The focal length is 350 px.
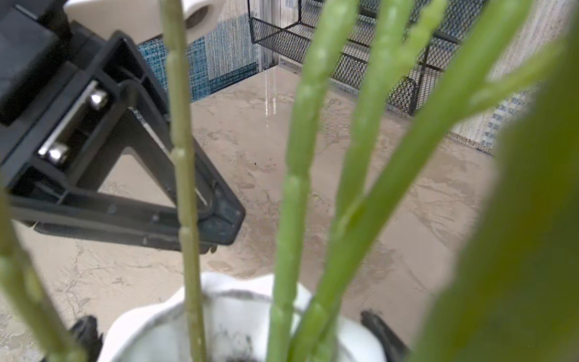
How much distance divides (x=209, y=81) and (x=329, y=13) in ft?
2.361

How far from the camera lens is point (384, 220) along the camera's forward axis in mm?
62

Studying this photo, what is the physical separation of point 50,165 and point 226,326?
0.066 m

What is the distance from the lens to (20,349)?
0.999ft

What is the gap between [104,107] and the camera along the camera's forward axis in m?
0.110

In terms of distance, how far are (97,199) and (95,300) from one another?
0.972ft

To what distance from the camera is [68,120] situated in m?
0.098

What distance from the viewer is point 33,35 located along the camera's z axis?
89mm

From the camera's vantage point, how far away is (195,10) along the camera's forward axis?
0.531 ft

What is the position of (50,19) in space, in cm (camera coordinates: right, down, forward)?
(-7.6, -4.8, 9.7)

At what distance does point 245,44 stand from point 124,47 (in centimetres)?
67.8

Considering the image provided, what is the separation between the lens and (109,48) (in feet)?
0.346

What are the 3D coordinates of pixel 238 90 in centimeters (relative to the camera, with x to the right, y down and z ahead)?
(-10.2, -16.6, 66.8)

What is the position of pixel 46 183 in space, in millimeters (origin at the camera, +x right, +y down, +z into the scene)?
(-73, 1, 96)

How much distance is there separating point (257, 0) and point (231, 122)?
0.924ft

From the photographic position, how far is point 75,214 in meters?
0.099

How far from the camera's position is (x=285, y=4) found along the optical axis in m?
0.686
